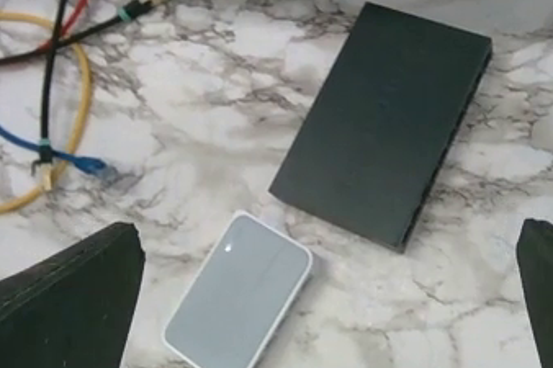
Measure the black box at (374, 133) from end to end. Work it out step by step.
Real size: about 15.7 cm
Endpoints: (334, 223), (427, 20)
Size in the image = sqrt((427 - 334)^2 + (223 - 20)^2) = 223 px
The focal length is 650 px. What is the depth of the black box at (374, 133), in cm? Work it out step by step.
Depth = focal length * real size / size in the image = 650 * 15.7 / 223 = 45.8 cm
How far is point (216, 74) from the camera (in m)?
0.52
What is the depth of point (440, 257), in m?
0.42
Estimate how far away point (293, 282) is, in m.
0.42
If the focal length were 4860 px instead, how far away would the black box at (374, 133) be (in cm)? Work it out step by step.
Depth = focal length * real size / size in the image = 4860 * 15.7 / 223 = 342.2 cm
